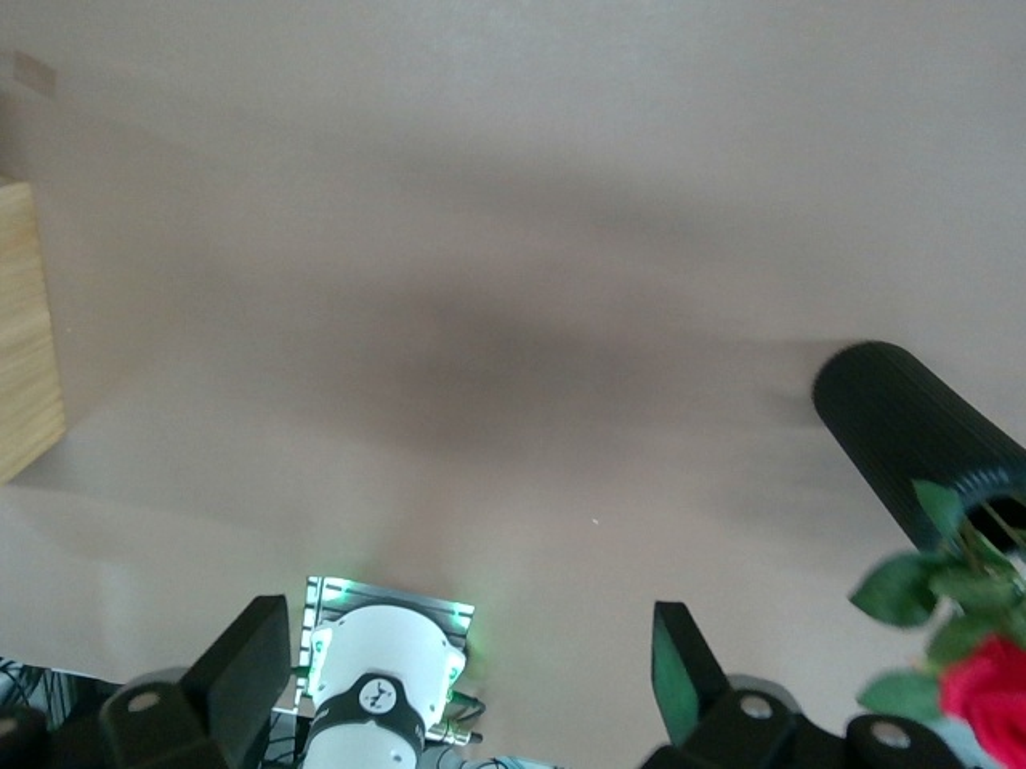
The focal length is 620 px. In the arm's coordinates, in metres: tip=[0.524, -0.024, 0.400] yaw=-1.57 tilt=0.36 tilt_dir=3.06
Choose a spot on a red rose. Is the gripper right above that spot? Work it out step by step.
Red rose: at (981, 688)
Spot straight below the gripper: (513, 242)
Offset right in the picture: about 0.241 m
Offset up in the picture: about -0.148 m
Picture right, in the arm's axes = (cos(yaw), sin(yaw)) = (cos(-1.57), sin(-1.57)) = (0.001, -1.000)
Picture up, in the arm's axes = (-sin(yaw), cos(yaw)) = (1.000, 0.001)
Move = offset right * picture right + offset up * picture up = 0.241 * (0.001, -1.000) + (-0.148) * (1.000, 0.001) = (-0.148, -0.241) m
Goal = tip + move = (0.524, -0.024) + (-0.148, -0.241) = (0.376, -0.265) m
Distance to move = sqrt((-0.148)^2 + (-0.241)^2) = 0.283 m
Lined up (within 0.02 m)? 0.283 >= 0.02, so no
